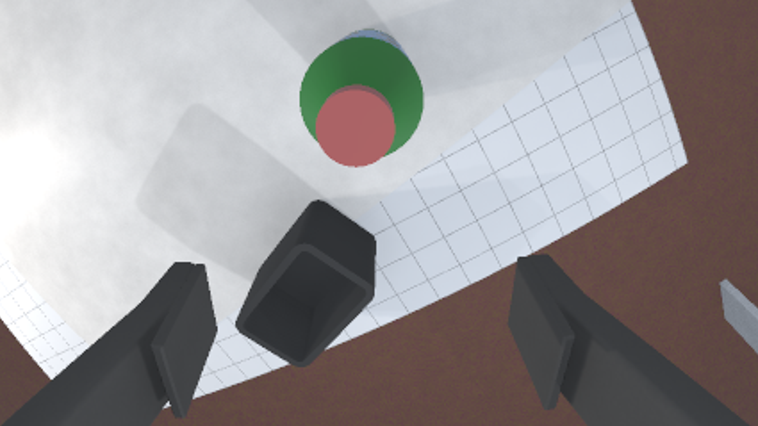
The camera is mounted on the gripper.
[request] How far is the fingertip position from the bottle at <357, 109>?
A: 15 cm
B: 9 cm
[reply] B
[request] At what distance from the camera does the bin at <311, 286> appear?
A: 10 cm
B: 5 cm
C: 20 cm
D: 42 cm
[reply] D
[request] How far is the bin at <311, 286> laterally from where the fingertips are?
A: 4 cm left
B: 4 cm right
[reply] A
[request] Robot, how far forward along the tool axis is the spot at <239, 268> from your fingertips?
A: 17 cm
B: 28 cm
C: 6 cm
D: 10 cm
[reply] B
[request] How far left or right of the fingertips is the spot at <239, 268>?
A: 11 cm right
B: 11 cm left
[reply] B
